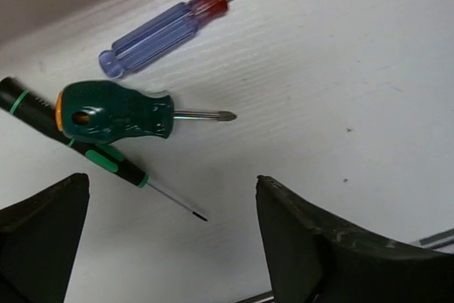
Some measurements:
**Question:** After turning the picture upside down, would the blue-and-red screwdriver located at [164, 29] end up nearer the bottom edge than the stubby green screwdriver located at [116, 112]? Format: JSON
**Answer:** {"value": "yes"}

**Question:** If I add a logo on one half, which half keeps it off the stubby green screwdriver located at [116, 112], right or left? Format: JSON
**Answer:** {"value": "right"}

